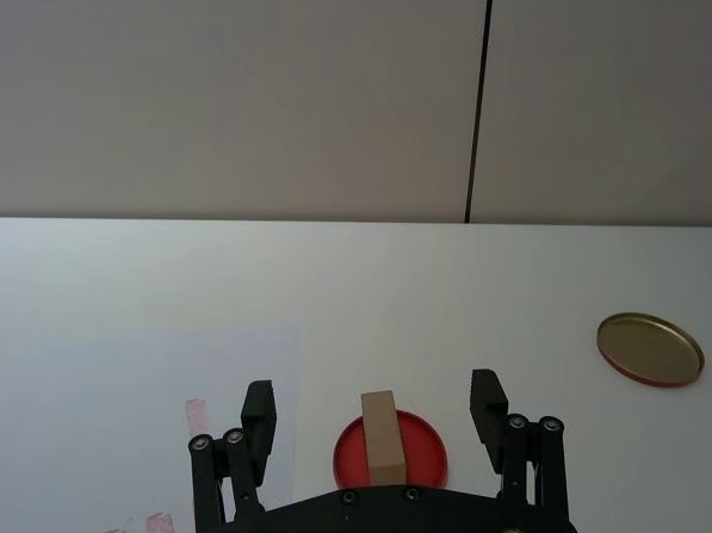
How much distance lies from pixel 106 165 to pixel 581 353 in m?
0.510

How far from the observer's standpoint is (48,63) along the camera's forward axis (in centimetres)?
45.9

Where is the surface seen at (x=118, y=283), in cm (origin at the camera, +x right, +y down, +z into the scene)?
(-22.7, 1.6, 45.0)

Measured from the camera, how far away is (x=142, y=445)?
33.1cm

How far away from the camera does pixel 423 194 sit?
0.497 meters

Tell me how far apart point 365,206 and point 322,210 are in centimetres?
4.8

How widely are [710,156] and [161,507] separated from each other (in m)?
0.563

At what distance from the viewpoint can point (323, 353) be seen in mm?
396

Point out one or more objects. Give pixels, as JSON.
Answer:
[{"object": "stamp", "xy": [381, 438]}]

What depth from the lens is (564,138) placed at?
1.490 feet

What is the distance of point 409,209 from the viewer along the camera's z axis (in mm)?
507

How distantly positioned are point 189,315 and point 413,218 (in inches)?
9.84

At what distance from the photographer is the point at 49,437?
1.113ft

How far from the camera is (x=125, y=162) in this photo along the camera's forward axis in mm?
507

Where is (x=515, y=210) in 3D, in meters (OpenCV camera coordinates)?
(0.171, -0.060, 0.499)

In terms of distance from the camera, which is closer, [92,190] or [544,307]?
[544,307]

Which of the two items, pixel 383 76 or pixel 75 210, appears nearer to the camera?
pixel 383 76
